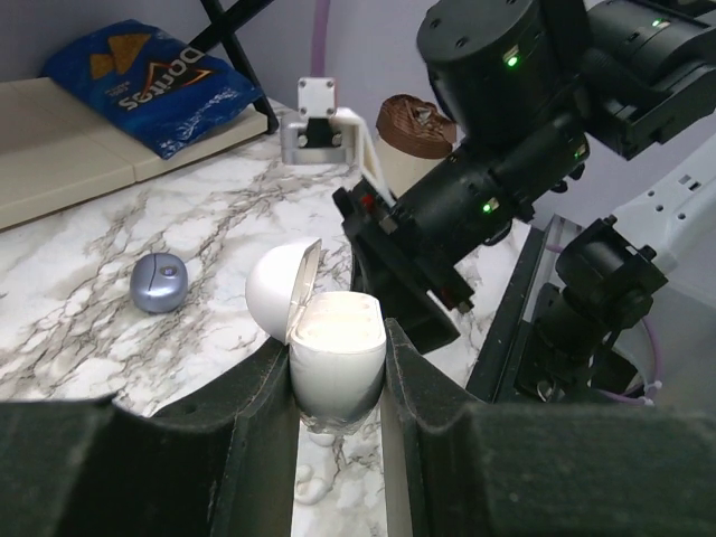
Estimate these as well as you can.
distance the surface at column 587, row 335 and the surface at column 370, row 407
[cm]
41.6 centimeters
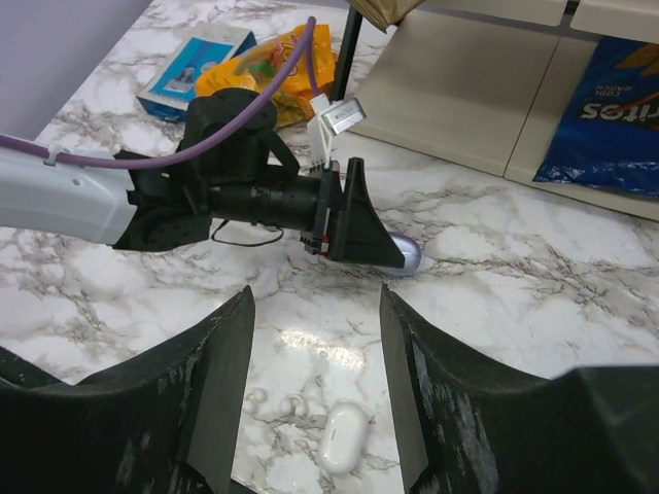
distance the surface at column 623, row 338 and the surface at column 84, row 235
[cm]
51.1 centimeters
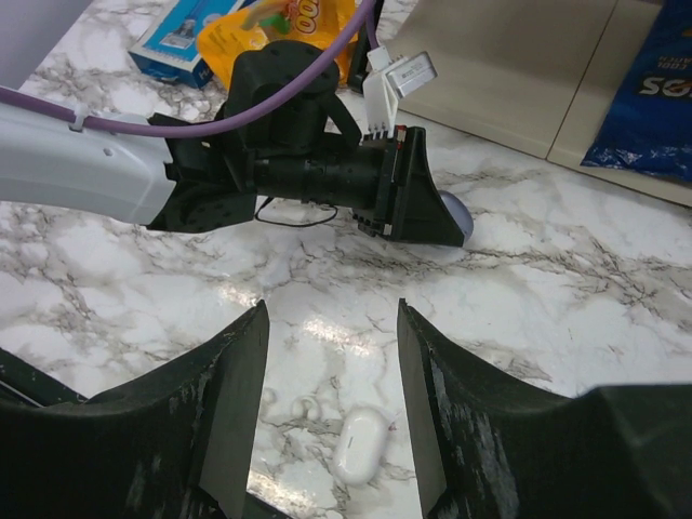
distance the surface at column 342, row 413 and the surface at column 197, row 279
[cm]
21.8 centimeters
